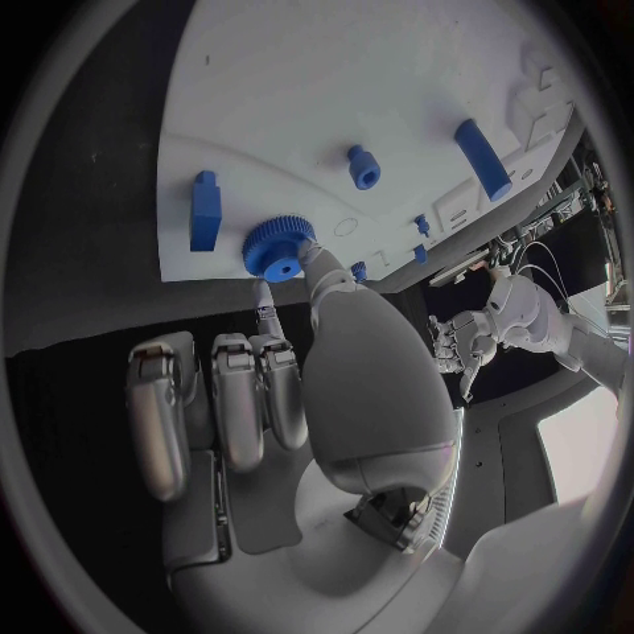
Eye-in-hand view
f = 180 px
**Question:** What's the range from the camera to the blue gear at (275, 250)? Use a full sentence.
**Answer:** Along the camera's viewing axis, the blue gear at (275, 250) is 12.2cm out.

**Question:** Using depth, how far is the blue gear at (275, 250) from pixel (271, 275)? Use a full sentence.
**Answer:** Taking depth into account, the blue gear at (275, 250) and pixel (271, 275) are 1.9cm apart.

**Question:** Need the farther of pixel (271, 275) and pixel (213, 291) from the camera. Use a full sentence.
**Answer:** Out of pixel (271, 275) and pixel (213, 291), the one further from the camera is pixel (213, 291).

